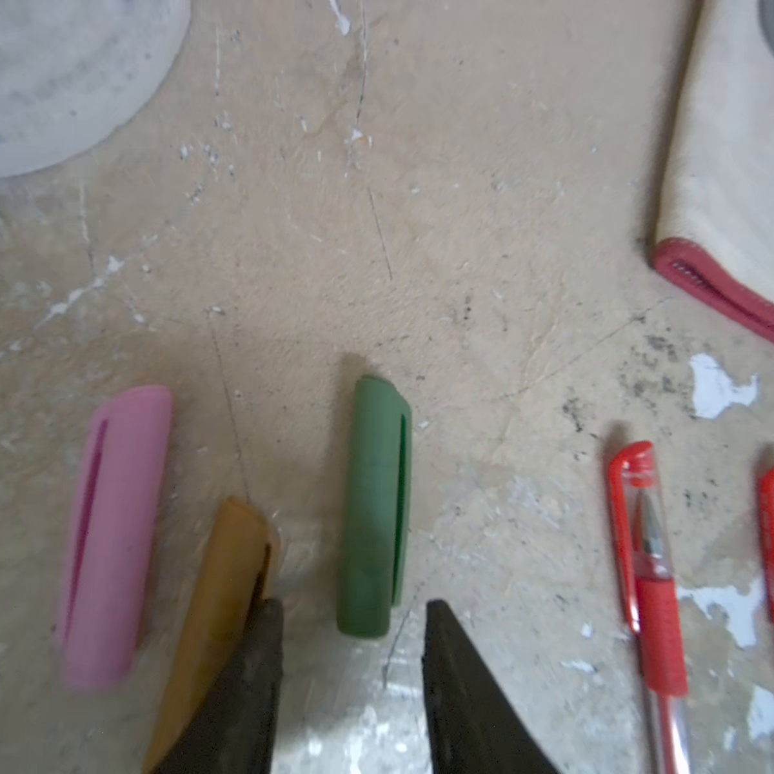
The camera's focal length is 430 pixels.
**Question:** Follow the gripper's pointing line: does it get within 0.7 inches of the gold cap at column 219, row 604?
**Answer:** No

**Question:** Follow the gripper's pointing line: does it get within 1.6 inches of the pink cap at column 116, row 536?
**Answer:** No

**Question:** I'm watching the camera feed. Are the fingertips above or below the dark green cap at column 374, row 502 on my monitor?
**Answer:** Below

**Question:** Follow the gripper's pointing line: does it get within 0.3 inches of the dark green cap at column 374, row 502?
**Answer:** No

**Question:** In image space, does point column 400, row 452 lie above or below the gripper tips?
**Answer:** Above

